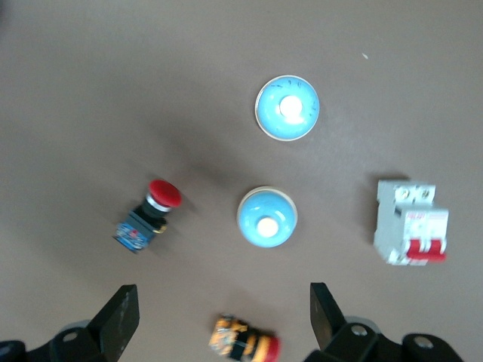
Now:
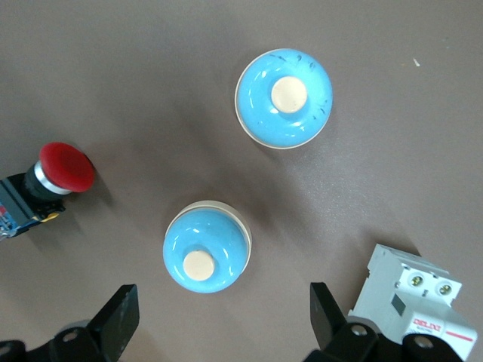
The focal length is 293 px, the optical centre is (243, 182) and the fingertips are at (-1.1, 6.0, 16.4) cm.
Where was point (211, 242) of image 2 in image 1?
[270, 211]
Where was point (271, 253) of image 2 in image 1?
[309, 208]
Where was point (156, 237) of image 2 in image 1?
[231, 223]
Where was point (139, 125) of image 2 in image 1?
[198, 153]
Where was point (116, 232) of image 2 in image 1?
[203, 227]
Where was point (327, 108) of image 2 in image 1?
[316, 106]
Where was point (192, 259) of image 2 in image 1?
[262, 224]
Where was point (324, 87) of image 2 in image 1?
[311, 95]
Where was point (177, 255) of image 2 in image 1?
[252, 226]
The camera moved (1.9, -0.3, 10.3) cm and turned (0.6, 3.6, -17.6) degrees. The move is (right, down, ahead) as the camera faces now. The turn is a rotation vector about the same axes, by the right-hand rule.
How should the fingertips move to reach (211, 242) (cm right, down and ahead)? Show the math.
Match in image 1: (270, 211)
Lens distortion: small
With the camera's turn undone = (270, 211) rotated by (-0.6, -3.6, 17.6) degrees = (241, 218)
Parallax in x = 241 − 211 = 30 px
Pixels from centre = 241 − 243 = -2 px
Depth = (focal length × move right − pixels from centre × move ahead) / parallax = (293 × 1.9 − (-2) × 10.3) / 30 = (556.7 − (-20.6)) / 30 = 577.3 / 30 = 19.2 cm
Right of the camera = (x − centre x) × depth / focal length = (211 − 243) × 19.2 / 293 = -2.1 cm
Down from the camera = (y − centre y) × depth / focal length = (242 − 182) × 19.2 / 293 = 3.9 cm
From the fingertips = (right, down, depth) − fingertips = (-2.1, 3.9, 19.2) − (-1.1, 6.0, 16.4) = (-1.0, -2.1, 2.8) cm
If I closed now, would that point be between the fingertips? no
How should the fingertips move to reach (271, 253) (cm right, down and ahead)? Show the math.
Match in image 1: (309, 208)
Lens distortion: small
With the camera's turn undone = (309, 208) rotated by (-0.6, -3.6, 17.6) degrees = (279, 227)
Parallax in y = 227 − 253 = -26 px
Pixels from centre = 227 − 182 = 45 px
Depth = (focal length × move down − pixels from centre × move ahead) / parallax = (293 × (-0.3) − 45 × 10.3) / (-26) = (-87.9 − 463.5) / (-26) = -551.4 / (-26) = 21.2 cm
Right of the camera = (x − centre x) × depth / focal length = (271 − 243) × 21.2 / 293 = 2.0 cm
Down from the camera = (y − centre y) × depth / focal length = (253 − 182) × 21.2 / 293 = 5.1 cm
From the fingertips = (right, down, depth) − fingertips = (2.0, 5.1, 21.2) − (-1.1, 6.0, 16.4) = (3.1, -0.9, 4.8) cm
If I closed now, would that point be between the fingertips? no
